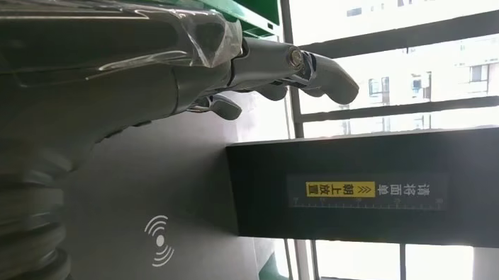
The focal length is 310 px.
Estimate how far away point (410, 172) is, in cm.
36.9
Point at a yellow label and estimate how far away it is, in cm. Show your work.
Position in the image: (319, 189)
Edges: (306, 189), (374, 189)
Size in pixels = 374 - 306 = 68 px
Actual size ~ 8.7 cm
Depth = focal length * actual size / size in pixels = 310 * 8.7 / 68 = 39.7 cm
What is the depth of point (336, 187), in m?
0.399
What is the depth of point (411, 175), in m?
0.370
